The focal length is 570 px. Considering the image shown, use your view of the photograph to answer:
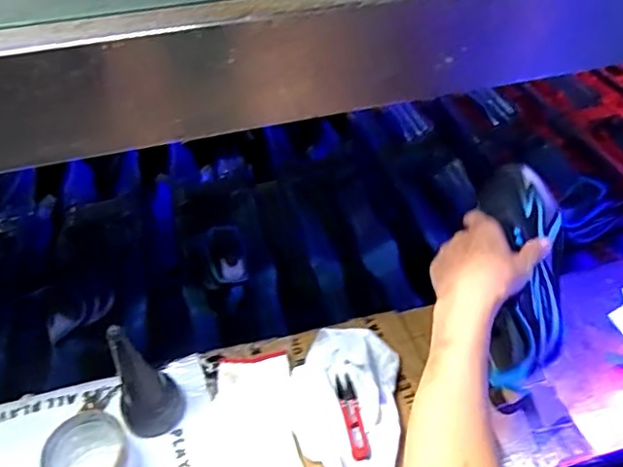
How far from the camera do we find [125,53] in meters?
0.415

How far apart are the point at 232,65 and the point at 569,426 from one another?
0.519m

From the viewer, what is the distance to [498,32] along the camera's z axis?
48.7 cm

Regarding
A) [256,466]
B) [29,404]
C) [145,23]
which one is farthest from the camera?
[29,404]

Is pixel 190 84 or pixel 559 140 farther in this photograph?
pixel 559 140

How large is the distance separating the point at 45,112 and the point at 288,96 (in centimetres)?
18.9

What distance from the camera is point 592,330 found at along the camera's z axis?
0.717 metres

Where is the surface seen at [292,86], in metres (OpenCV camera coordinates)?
(-0.016, -0.122, 0.468)

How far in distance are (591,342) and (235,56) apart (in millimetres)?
556

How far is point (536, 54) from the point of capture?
506mm

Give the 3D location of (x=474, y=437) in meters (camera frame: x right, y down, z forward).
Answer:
(0.116, 0.146, 0.404)

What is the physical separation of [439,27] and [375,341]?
37.6cm

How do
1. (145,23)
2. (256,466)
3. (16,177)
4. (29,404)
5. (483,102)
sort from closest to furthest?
(145,23)
(256,466)
(29,404)
(16,177)
(483,102)

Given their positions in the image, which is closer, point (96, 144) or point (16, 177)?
point (96, 144)

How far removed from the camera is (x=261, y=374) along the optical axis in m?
0.666

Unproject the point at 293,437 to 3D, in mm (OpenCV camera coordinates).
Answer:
(-19, 220, 610)

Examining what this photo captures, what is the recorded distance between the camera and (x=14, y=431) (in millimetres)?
635

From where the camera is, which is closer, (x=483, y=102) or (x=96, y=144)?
(x=96, y=144)

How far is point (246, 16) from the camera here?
425mm

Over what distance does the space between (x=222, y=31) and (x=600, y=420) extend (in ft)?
1.854

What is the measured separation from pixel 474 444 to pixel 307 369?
0.304 meters

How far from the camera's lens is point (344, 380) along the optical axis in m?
0.661

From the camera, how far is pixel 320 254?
2.928 ft
